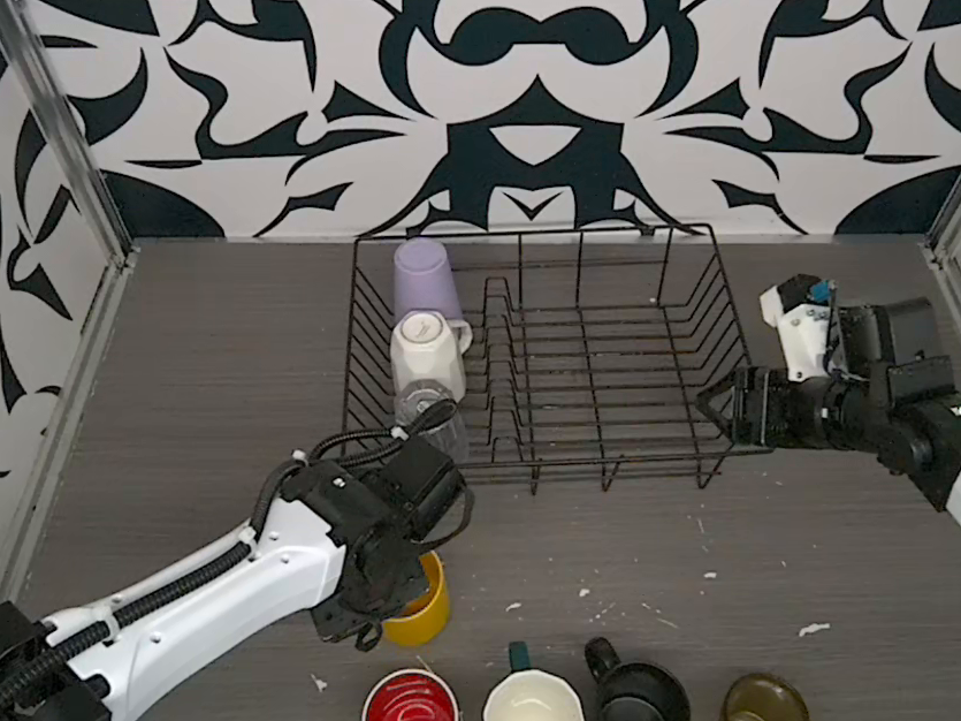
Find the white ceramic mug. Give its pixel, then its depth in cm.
(422, 343), 95.1 cm
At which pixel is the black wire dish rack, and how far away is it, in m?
(594, 355), 1.080 m
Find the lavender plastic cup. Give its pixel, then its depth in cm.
(424, 268), 99.5 cm
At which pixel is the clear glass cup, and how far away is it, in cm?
(412, 397), 93.9 cm
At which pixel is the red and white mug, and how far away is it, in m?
(409, 715), 0.815 m
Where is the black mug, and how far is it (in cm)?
(643, 708), 83.0 cm
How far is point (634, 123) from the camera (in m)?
1.14
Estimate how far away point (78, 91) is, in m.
1.09
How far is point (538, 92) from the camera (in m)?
1.11
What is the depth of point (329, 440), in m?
0.77
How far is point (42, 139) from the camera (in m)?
1.10
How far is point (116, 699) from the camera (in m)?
0.44
